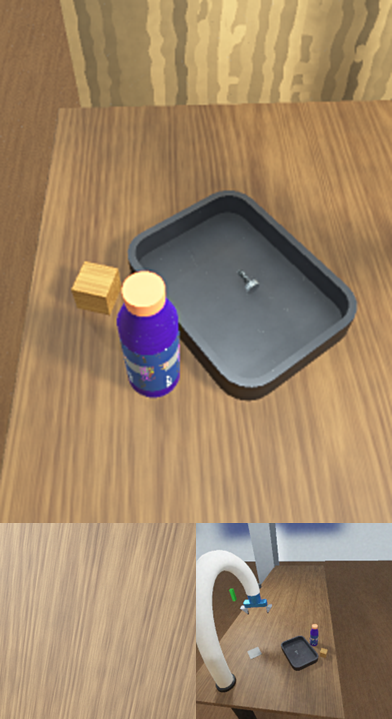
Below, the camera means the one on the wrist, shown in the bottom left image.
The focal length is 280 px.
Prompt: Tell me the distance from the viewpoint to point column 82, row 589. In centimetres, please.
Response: Roughly 30.9 centimetres from the viewpoint.

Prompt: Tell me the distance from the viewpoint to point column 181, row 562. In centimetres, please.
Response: Roughly 32.3 centimetres from the viewpoint.

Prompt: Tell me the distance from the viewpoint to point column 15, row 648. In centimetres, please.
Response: Roughly 30.2 centimetres from the viewpoint.

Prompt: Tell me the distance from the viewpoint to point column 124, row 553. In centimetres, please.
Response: Roughly 31.4 centimetres from the viewpoint.

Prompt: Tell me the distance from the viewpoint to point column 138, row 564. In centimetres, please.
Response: Roughly 31.7 centimetres from the viewpoint.

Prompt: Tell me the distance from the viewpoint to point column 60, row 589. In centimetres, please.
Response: Roughly 30.6 centimetres from the viewpoint.

